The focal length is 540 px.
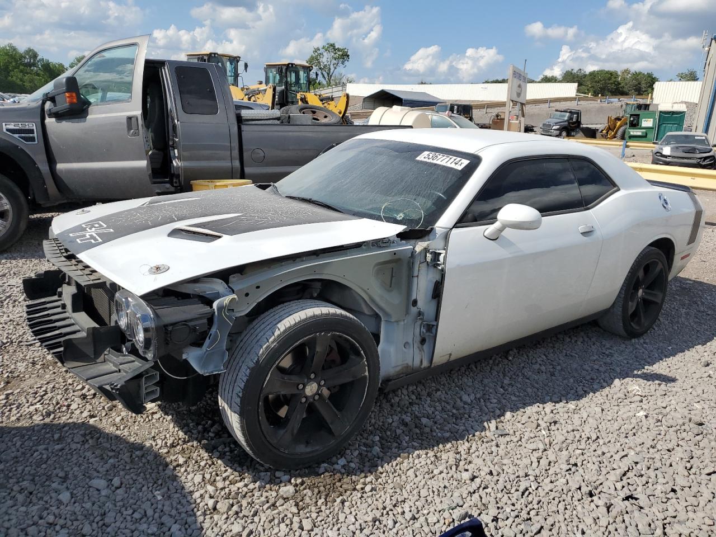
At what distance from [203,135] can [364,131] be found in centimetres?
240

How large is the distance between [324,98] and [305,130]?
49.2 ft

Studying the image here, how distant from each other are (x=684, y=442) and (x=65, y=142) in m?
6.14

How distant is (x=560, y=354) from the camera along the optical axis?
4.08 metres

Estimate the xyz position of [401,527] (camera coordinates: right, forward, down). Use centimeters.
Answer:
(19, 233, 111)

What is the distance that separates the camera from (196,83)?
6.14 m

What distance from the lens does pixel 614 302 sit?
4172 millimetres

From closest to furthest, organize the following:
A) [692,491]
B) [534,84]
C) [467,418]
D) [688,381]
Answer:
1. [692,491]
2. [467,418]
3. [688,381]
4. [534,84]

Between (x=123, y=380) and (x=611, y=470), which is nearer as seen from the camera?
(x=123, y=380)

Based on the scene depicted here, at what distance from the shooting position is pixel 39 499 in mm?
2307

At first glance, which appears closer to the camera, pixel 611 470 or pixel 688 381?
pixel 611 470

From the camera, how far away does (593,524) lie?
7.91 ft

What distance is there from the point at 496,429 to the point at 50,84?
19.5ft

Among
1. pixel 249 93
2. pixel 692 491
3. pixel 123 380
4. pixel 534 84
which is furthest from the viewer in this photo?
pixel 534 84

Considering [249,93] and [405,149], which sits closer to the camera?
[405,149]

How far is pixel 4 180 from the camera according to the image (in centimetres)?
567

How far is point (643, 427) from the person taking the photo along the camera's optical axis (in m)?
3.18

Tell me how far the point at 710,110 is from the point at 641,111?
23.2ft

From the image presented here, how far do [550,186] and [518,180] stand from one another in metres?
0.33

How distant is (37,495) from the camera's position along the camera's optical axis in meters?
2.33

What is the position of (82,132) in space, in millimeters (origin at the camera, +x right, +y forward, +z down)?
(-2947, 5824, -1451)

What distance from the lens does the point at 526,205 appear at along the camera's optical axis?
3.40 metres

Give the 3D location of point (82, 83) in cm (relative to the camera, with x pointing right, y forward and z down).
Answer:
(-309, 610, -208)
